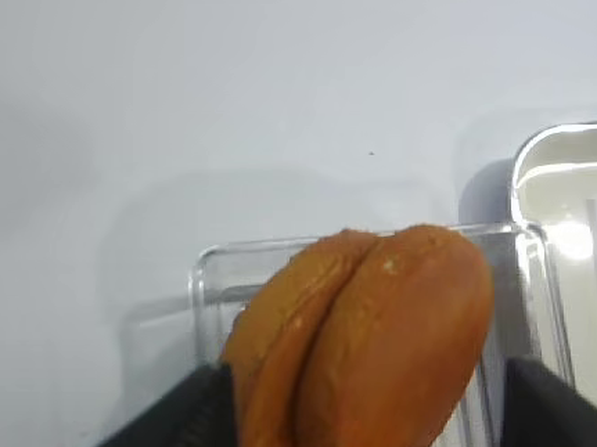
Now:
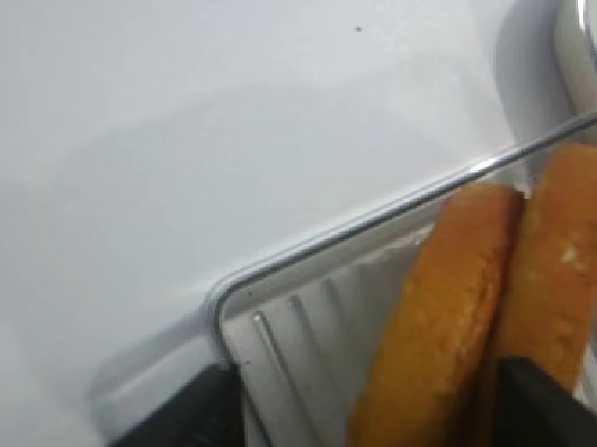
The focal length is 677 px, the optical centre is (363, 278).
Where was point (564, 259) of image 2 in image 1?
[384, 266]
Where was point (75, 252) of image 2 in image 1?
[147, 233]
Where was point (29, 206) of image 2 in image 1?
[133, 199]
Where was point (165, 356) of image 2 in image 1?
[175, 313]
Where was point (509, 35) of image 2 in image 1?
[474, 184]
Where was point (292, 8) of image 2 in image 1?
[330, 132]
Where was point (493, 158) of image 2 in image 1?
hidden
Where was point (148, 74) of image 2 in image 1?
[229, 146]
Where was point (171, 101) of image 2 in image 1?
[236, 165]
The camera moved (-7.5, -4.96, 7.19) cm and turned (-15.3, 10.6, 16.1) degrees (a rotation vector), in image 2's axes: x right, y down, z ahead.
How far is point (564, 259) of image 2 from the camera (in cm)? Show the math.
Match in image 1: (384, 266)
Lens distortion: small
Without the rotation = (384, 266) rotated by (15.3, -10.6, -16.1) degrees = (226, 93)
Parallax in x = 226 - 564 = -338 px
Pixels from centre = 226 - 363 = -137 px
Depth = (focal length * move right - pixels from centre * move ahead) / parallax = (677 * (-7.5) - (-137) * 7.19) / (-338) = (-5077.5 - (-985.03)) / (-338) = -4092.47 / (-338) = 12.1 cm
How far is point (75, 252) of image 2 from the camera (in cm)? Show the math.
Match in image 1: (147, 233)
Lens distortion: small
Without the rotation = (147, 233) rotated by (15.3, -10.6, -16.1) degrees = (-46, 125)
Parallax in y = 125 - 252 = -127 px
Pixels from centre = 125 - 278 = -153 px
Depth = (focal length * move down - pixels from centre * move ahead) / parallax = (677 * (-4.96) - (-153) * 7.19) / (-127) = (-3357.92 - (-1100.07)) / (-127) = -2257.85 / (-127) = 17.8 cm
